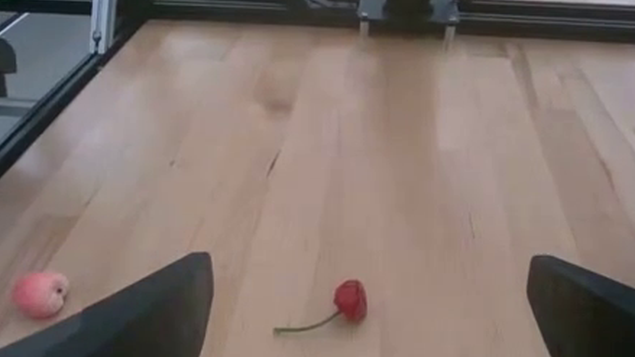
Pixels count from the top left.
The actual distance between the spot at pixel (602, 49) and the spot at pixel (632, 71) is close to 5.6 centimeters.
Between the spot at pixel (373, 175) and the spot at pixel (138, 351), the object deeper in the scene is the spot at pixel (373, 175).
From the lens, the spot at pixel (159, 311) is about 8.6 centimeters away.
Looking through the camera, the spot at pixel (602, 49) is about 57.9 centimeters away.
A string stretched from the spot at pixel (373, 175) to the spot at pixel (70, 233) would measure 24.5 centimeters.
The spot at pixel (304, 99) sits 49.5 centimeters from the camera.
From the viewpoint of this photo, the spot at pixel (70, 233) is 35.1 centimeters away.
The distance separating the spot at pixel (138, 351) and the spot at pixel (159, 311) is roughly 0.9 centimeters.
